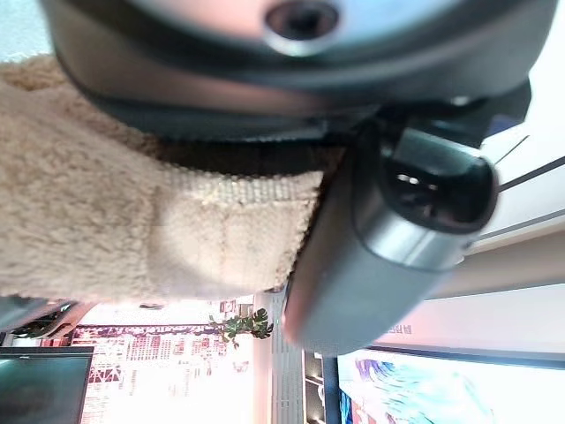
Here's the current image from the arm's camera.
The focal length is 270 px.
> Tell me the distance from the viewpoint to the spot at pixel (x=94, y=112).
68 mm
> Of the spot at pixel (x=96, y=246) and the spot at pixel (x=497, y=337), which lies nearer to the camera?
the spot at pixel (x=96, y=246)
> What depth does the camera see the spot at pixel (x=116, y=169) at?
66 mm
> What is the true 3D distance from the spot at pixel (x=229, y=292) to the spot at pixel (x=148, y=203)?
36 mm
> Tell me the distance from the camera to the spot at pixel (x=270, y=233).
73 mm
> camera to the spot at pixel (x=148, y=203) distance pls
66 mm
